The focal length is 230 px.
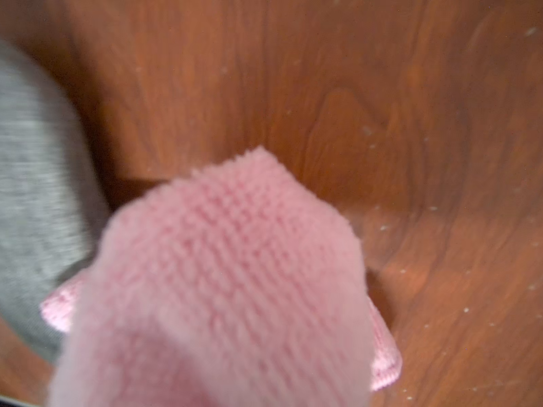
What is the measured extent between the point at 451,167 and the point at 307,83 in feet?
0.180

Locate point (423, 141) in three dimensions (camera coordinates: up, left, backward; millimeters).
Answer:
(19, -50, -75)

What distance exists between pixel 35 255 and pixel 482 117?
0.160 meters

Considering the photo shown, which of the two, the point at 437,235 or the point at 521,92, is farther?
the point at 437,235

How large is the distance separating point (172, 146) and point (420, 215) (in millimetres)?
98

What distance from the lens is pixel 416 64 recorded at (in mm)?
66

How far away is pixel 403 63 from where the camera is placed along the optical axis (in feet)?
0.218

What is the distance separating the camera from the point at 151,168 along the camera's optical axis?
0.310 ft

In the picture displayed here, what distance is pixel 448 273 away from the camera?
96 mm

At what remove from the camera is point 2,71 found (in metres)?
0.071

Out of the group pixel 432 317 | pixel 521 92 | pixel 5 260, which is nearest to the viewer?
pixel 521 92

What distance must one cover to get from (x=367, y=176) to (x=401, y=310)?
0.222 ft

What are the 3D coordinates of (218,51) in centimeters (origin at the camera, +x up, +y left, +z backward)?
(4.5, 1.7, -7.2)

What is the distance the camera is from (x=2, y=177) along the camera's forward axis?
75mm

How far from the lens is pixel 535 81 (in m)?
0.064

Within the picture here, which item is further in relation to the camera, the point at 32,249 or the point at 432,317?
the point at 432,317

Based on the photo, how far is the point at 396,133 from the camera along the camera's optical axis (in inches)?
2.95

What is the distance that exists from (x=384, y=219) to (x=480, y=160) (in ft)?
0.110

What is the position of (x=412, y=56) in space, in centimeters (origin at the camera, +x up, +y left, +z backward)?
(3.9, -4.0, -6.5)

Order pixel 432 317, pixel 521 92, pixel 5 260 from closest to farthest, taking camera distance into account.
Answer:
pixel 521 92 < pixel 5 260 < pixel 432 317

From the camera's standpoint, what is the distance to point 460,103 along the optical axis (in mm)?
69

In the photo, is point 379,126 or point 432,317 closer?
point 379,126
